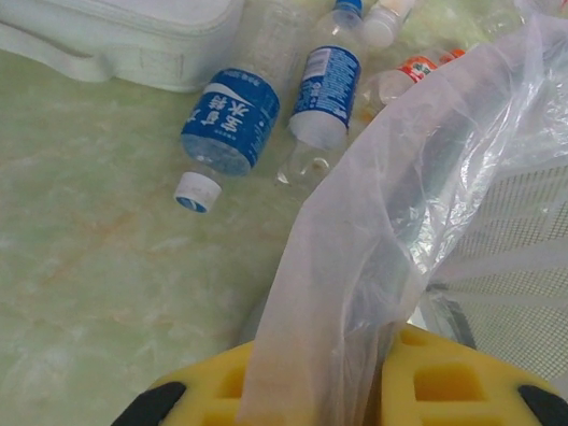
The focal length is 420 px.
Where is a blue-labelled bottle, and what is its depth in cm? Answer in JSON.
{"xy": [226, 131], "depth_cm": 32.2}
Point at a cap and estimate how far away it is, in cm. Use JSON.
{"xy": [197, 193], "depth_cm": 31.4}
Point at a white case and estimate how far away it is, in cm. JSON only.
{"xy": [132, 2], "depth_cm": 29.6}
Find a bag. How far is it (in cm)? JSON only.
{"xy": [517, 185], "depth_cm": 17.5}
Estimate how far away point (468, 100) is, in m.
0.102
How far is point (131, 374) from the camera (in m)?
0.293
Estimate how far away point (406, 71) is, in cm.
42.4
